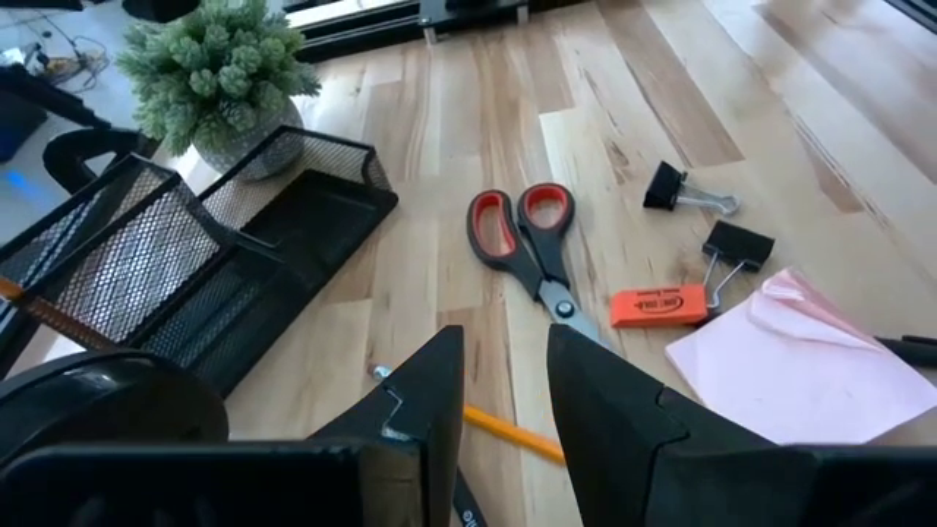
the scissors at pixel [538, 270] left/right from fingers - 3.0 centimeters right
the orange eraser at pixel [665, 306] approach depth from fingertips - 13.5 centimeters
remaining stroke from the jaw tips to the scissors at pixel [538, 270] - 17.5 centimeters
